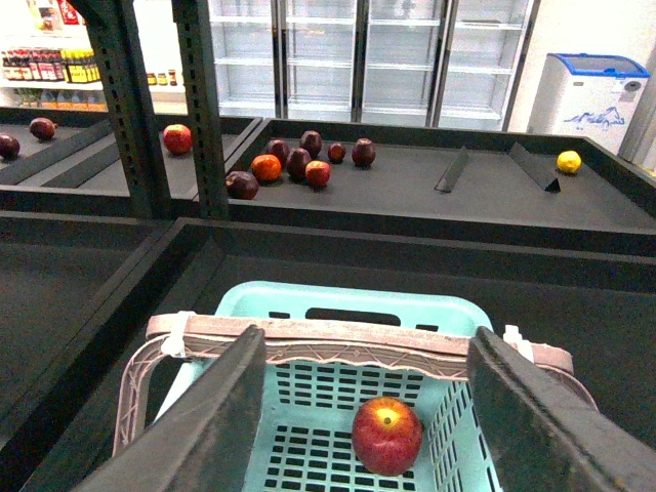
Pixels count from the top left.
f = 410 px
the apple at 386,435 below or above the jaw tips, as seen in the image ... below
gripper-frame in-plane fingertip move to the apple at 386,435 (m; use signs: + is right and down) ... [0.056, 0.323]
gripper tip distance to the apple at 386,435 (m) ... 0.386
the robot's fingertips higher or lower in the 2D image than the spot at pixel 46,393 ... higher
